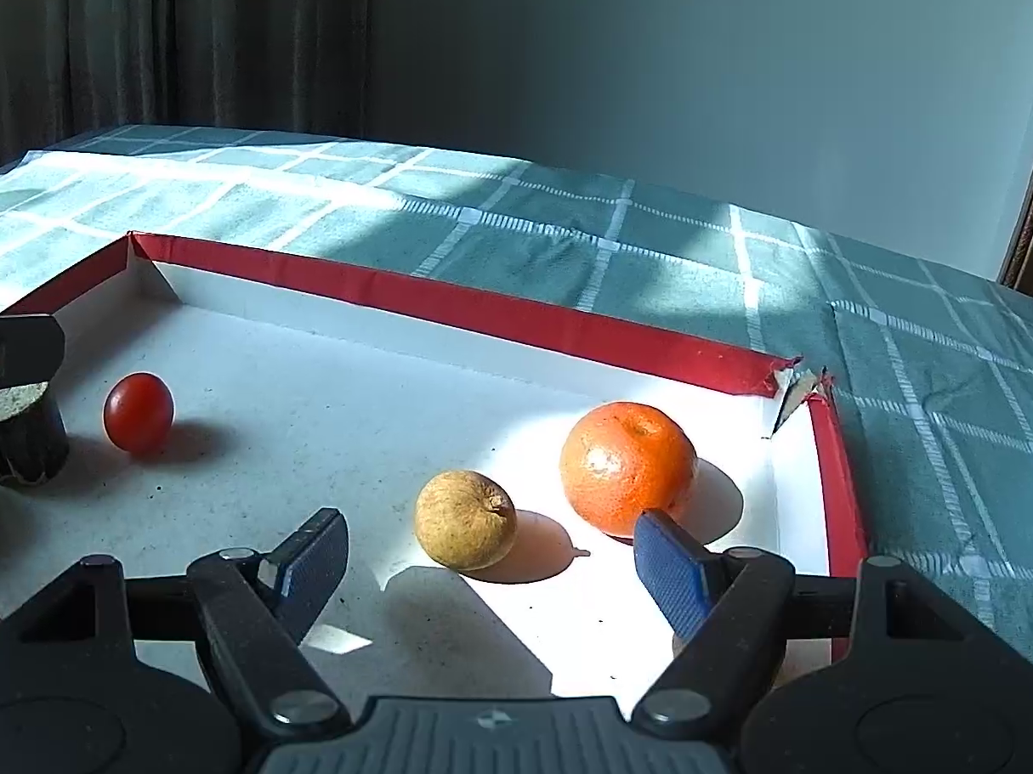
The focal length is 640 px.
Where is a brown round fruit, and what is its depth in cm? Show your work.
Location: (462, 513)
Edges: (414, 521), (516, 521)
Apparent span = 516 - 414 = 102 px
True span ≈ 2.9 cm
Depth = focal length × true span / apparent span = 640 × 2.9 / 102 = 18.2 cm
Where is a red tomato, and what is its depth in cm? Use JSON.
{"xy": [137, 417], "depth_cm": 19.2}
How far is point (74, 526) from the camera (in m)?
0.170
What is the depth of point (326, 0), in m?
1.076
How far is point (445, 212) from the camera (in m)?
0.404
